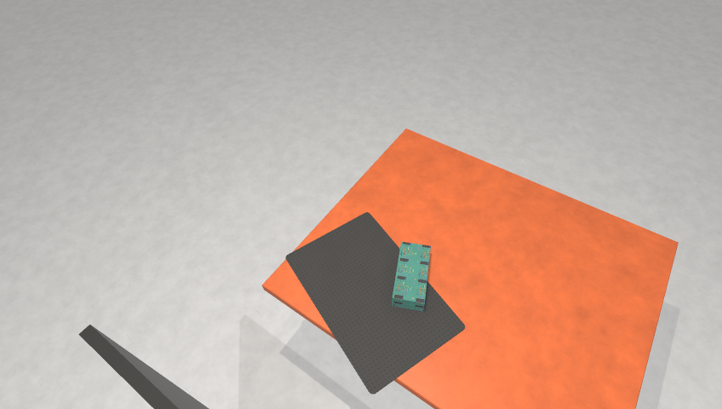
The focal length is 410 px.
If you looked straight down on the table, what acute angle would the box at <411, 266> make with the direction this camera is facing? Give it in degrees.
13
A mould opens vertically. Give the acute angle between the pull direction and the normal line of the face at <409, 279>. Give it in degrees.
0
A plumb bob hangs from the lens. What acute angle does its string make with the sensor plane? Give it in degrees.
51
